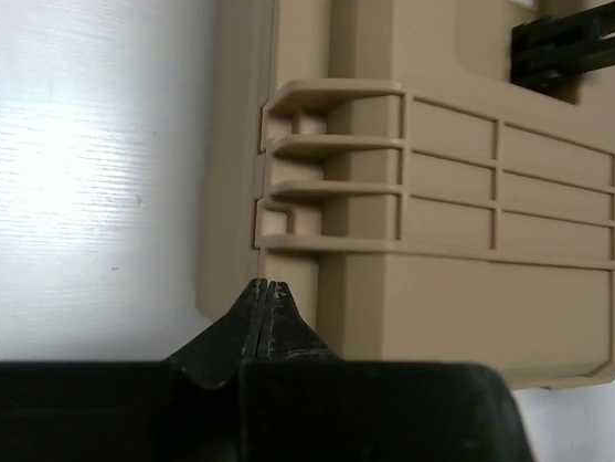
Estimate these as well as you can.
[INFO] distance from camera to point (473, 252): 17.2 centimeters
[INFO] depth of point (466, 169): 17.2 centimeters
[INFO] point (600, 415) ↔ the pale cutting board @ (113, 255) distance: No pale cutting board in view
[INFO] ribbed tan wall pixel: (447, 227)
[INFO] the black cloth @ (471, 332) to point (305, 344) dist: Black cloth not visible
